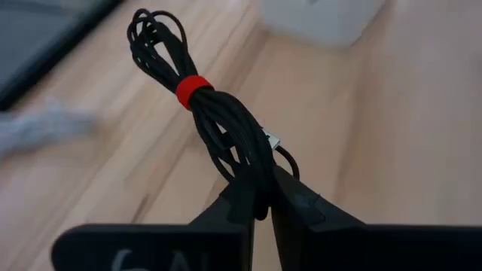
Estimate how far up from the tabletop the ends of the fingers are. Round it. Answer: 9 cm.
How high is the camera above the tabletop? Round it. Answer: 19 cm.
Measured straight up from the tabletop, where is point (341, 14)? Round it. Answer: 4 cm.
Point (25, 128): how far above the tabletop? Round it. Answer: 2 cm.
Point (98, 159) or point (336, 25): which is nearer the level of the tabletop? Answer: Point (98, 159).
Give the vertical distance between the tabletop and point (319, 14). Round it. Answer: 4 cm.
